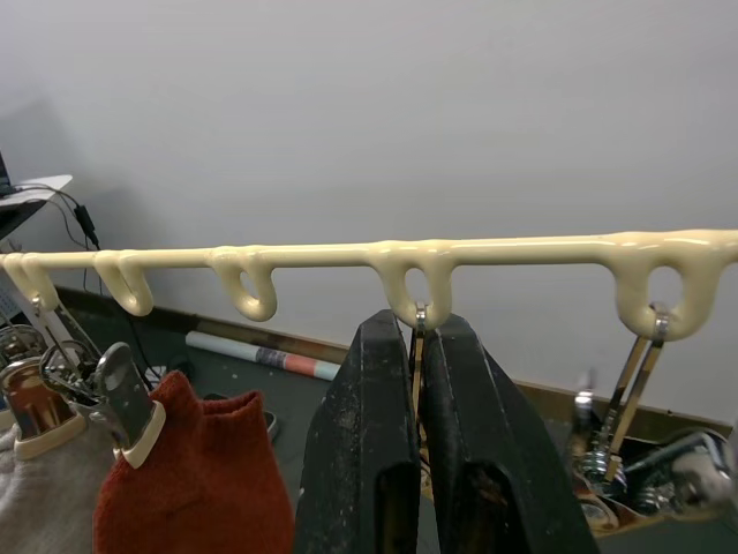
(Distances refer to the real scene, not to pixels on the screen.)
Input: Give an estimate of the distance between the point at (x=436, y=283) and the point at (x=130, y=298). Answer in a sentence.
Output: The Euclidean distance from the point at (x=436, y=283) to the point at (x=130, y=298) measures 74 mm.
Input: the point at (x=388, y=261) vs the point at (x=319, y=433), which is further away
Answer in a sentence.
Output: Of the point at (x=388, y=261) and the point at (x=319, y=433), the one sitting further away is the point at (x=388, y=261).
Input: What is the depth value of the point at (x=436, y=283)? Answer in a sentence.
Output: From the lens, the point at (x=436, y=283) is about 85 mm away.
Input: Quick one: how much further out is the point at (x=483, y=80) than the point at (x=680, y=256)? Answer in a sentence.
Output: The difference in camera distance, the point at (x=483, y=80) minus the point at (x=680, y=256), is 637 mm.
